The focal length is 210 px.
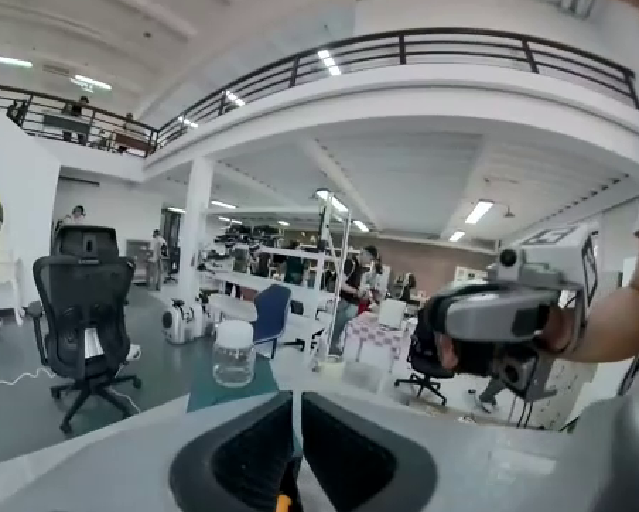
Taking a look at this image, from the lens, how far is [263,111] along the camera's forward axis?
2.17m

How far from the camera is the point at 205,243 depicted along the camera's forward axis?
293.8 centimetres

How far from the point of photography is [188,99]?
3703 mm

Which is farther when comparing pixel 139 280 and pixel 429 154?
pixel 139 280

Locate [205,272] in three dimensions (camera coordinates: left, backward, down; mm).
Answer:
(1573, -2703, 198)

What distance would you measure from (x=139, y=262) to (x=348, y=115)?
5.94 metres

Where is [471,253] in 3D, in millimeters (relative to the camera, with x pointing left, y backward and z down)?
(-3885, -4976, -145)

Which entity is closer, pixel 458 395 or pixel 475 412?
pixel 475 412

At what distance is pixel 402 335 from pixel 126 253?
20.350 ft

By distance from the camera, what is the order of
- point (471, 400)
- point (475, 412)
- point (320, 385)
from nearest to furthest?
1. point (320, 385)
2. point (475, 412)
3. point (471, 400)

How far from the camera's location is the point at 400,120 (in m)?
1.71

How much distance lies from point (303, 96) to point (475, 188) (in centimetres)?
262.8

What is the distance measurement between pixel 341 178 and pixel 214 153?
2.04 metres

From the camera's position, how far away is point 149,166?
362.2cm

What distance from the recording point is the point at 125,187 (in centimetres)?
394.2

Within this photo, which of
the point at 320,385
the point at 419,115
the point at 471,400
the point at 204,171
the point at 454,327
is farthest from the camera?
the point at 204,171

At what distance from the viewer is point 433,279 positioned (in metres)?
5.36

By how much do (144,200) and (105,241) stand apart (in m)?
5.24

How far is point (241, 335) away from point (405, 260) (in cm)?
590.9

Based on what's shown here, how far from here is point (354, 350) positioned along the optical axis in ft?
8.15

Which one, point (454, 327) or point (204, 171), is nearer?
point (454, 327)

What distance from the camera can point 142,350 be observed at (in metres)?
1.65

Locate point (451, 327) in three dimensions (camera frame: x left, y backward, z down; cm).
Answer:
(-9.0, -12.9, 4.5)
